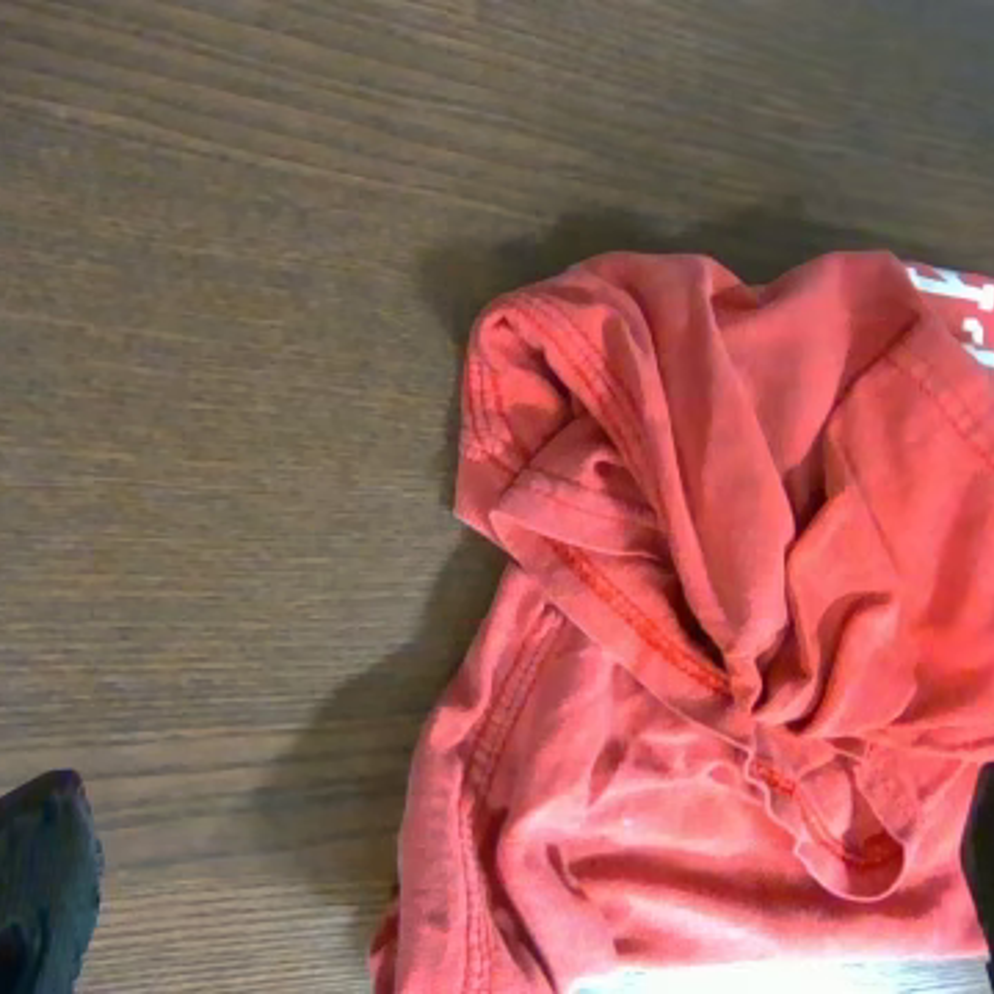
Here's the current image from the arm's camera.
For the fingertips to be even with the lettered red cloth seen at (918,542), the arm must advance 0.142 meters.
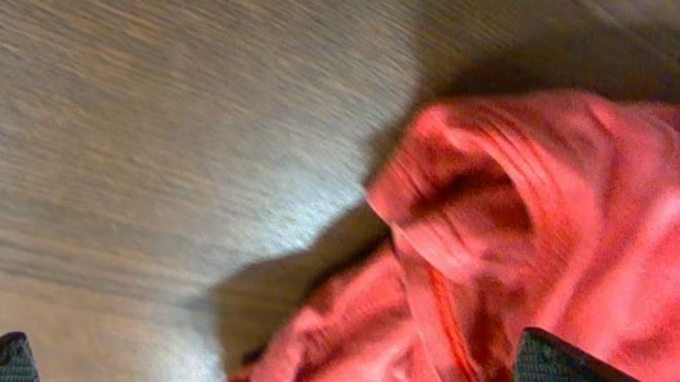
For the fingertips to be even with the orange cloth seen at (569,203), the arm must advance 0.057 meters.
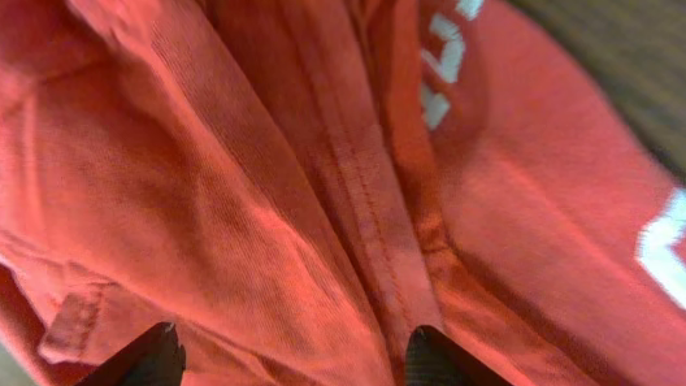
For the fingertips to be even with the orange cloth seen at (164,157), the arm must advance 0.037 meters.
